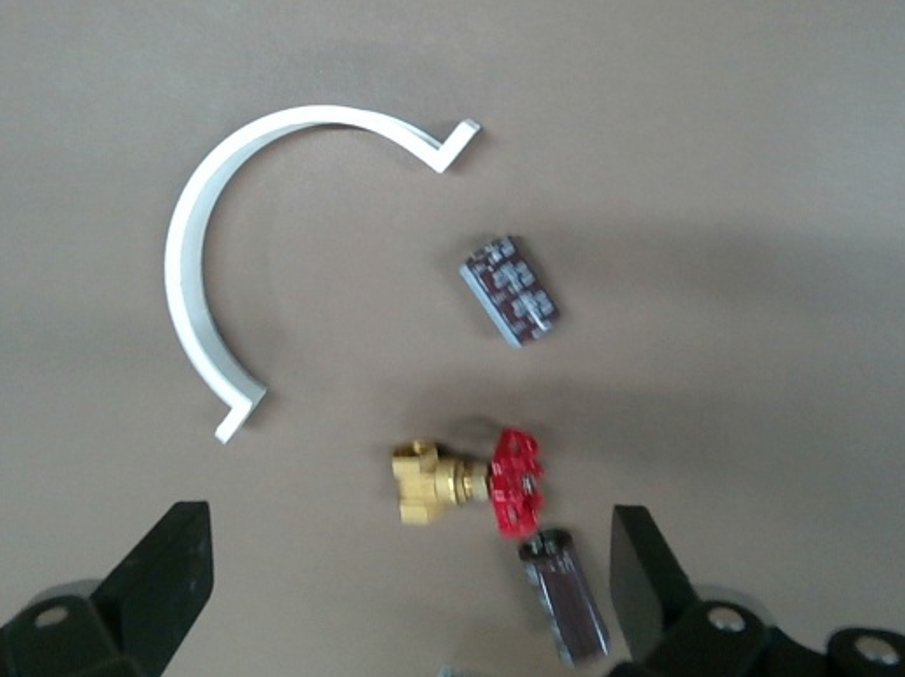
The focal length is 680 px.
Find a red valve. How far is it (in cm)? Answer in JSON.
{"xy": [515, 471], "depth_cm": 31.5}
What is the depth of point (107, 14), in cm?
33.4
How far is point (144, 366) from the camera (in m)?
0.36
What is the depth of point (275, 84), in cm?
33.3
